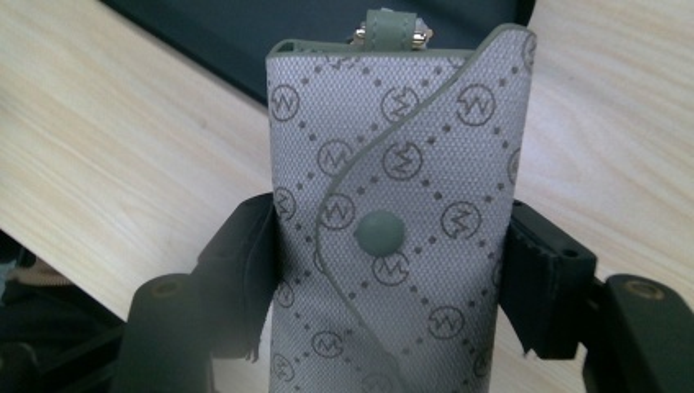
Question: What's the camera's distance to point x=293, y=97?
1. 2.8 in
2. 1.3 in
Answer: 1

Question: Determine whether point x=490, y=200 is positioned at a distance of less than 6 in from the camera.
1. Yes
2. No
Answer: 1

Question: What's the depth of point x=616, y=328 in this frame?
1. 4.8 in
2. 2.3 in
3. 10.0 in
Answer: 2

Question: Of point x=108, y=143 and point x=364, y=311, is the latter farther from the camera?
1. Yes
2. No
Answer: 2

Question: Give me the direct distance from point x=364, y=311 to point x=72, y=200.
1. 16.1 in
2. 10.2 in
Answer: 2

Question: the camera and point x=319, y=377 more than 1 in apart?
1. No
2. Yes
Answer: 2

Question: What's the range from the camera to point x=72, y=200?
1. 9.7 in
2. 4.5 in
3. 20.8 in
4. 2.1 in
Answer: 1

